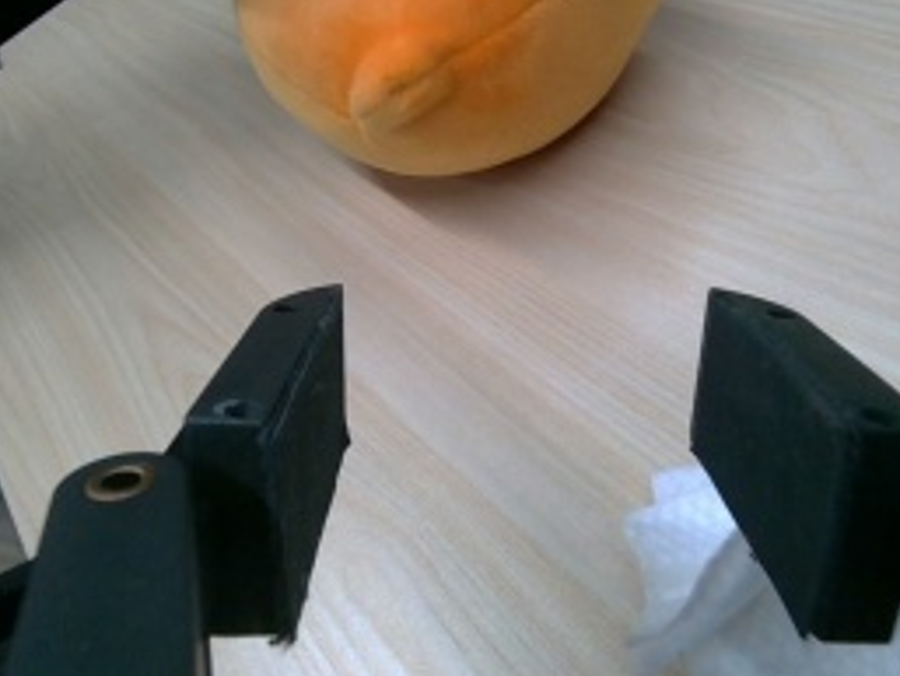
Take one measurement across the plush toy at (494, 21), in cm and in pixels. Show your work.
True size: about 11.8 cm
Edge pixels: (239, 21), (646, 21)
Size in the image = 646 - 239 = 407 px
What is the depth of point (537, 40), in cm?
19.8
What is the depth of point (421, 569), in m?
0.18
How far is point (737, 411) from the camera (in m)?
0.09
